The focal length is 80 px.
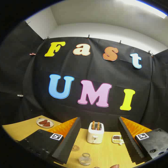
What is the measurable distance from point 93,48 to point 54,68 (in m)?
0.58

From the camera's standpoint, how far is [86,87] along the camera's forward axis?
0.81 metres

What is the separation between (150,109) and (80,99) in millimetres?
866

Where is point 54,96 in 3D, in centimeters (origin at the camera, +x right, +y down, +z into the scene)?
(-35.3, 15.8, 85.2)

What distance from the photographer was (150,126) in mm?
513

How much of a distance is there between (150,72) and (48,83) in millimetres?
1350

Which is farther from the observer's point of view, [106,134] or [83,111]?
[83,111]

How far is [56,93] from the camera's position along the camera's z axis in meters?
0.85

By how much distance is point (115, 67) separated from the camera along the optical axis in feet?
2.68

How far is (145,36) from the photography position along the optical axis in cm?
85.9

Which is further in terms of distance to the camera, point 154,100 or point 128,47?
point 128,47

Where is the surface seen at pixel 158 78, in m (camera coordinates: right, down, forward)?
(0.930, -0.094, 0.617)

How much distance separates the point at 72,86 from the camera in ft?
2.74

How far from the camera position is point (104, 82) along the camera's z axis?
798 mm

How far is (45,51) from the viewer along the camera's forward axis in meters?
1.01

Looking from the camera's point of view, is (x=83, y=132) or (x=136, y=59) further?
(x=136, y=59)

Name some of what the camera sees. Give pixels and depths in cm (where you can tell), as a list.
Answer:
- wooden table (103, 151)
- white toaster (95, 135): 40.5 cm
- small clear glass cup (84, 159)
- round pale coaster (75, 147)

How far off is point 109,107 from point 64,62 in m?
0.80
